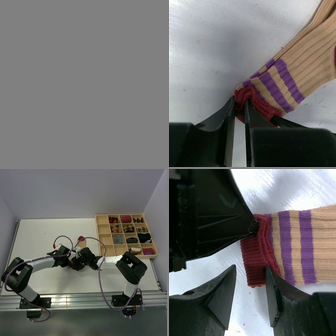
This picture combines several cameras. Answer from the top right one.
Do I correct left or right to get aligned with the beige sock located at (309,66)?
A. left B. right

B

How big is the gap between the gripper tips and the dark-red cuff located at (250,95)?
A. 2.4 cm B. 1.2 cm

B

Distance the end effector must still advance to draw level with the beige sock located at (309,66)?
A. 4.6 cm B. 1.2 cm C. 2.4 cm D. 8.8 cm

A

